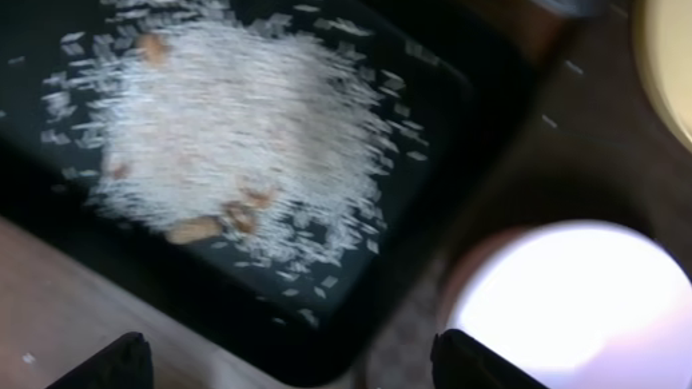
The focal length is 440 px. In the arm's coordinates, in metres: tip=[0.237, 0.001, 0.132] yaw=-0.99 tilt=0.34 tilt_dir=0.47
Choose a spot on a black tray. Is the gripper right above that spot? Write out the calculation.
Black tray: pixel (11, 19)
Spot straight below the gripper: (277, 232)
Error right in the picture ≈ -0.135 m
Error up in the picture ≈ 0.108 m
Picture right, in the arm's axes = (cos(yaw), sin(yaw)) = (cos(-0.99), sin(-0.99)) = (0.549, -0.836)
Picture up, in the arm's axes = (-sin(yaw), cos(yaw)) = (0.836, 0.549)
Move = error right · picture right + error up · picture up = -0.135 · (0.549, -0.836) + 0.108 · (0.836, 0.549) = (0.016, 0.172) m
Goal = tip + move = (0.237, 0.001) + (0.016, 0.172) = (0.253, 0.173) m
Distance to move = √(0.016² + 0.172²) = 0.173 m
Lined up (within 0.02 m)? 0.173 ≥ 0.02, so no
